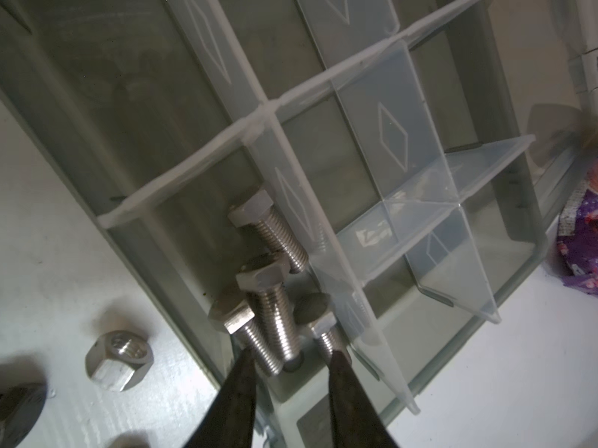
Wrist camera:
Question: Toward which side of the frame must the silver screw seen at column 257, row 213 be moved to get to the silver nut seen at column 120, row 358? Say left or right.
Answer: left

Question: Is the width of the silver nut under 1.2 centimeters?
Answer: no

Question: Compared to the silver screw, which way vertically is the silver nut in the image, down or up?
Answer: down

